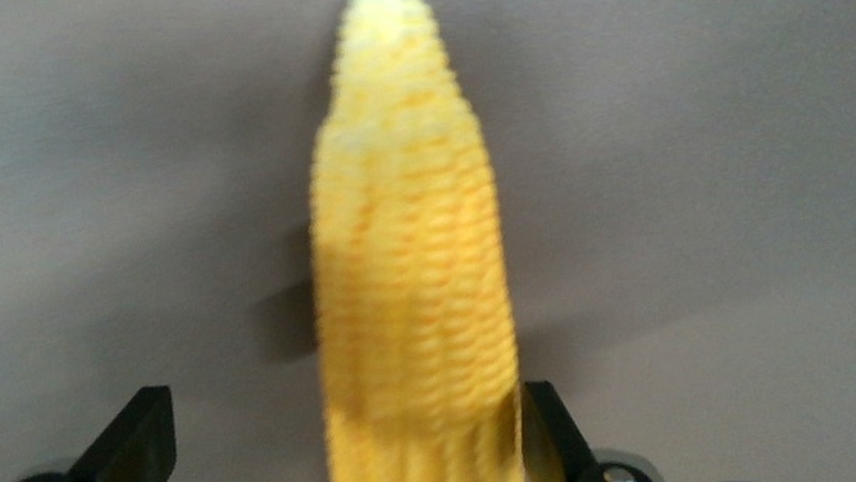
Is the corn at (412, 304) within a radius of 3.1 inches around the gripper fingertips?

yes

